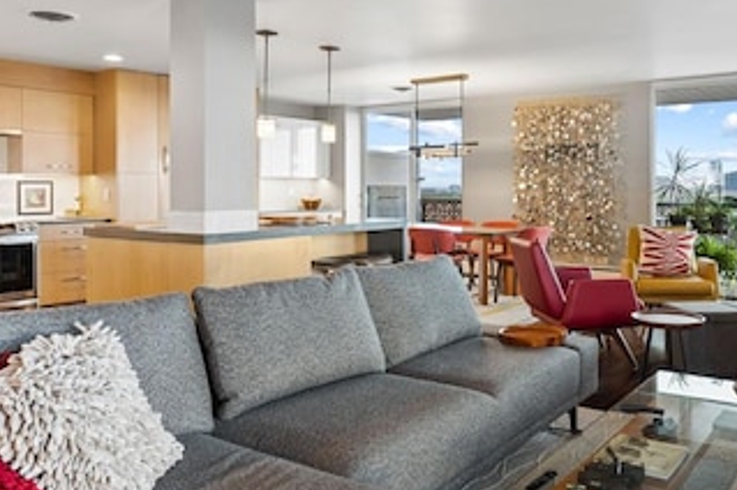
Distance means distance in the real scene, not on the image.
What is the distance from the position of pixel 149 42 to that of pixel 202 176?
214cm

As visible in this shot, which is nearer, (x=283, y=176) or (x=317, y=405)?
(x=317, y=405)

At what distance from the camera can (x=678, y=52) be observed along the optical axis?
5.75m

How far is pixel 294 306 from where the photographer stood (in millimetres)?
2657

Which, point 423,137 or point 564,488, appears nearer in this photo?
point 564,488

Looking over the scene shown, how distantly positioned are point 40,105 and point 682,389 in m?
6.20

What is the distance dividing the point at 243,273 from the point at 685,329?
8.81ft

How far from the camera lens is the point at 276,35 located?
5293 millimetres

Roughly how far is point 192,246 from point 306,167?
5.60m

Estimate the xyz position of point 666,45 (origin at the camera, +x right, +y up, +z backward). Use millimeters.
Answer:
(2529, 1697, -5477)

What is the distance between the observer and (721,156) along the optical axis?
7.15 m

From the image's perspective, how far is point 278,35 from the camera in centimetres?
529

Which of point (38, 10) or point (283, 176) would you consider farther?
point (283, 176)

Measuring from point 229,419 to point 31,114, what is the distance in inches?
213

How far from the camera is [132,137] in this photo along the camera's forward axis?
22.7 ft

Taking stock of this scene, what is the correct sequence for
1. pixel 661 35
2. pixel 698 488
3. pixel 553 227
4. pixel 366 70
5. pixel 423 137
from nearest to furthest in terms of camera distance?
1. pixel 698 488
2. pixel 661 35
3. pixel 366 70
4. pixel 553 227
5. pixel 423 137

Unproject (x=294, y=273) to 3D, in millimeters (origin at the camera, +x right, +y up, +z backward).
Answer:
(-473, -176, -4498)

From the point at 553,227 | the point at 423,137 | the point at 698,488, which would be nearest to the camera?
the point at 698,488

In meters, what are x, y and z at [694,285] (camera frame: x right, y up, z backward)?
(2.66, -0.32, -5.40)

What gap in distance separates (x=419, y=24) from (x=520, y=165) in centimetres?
391

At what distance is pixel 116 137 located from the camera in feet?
22.3

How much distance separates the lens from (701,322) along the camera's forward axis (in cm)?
401

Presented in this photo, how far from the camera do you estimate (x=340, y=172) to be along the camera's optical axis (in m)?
10.1
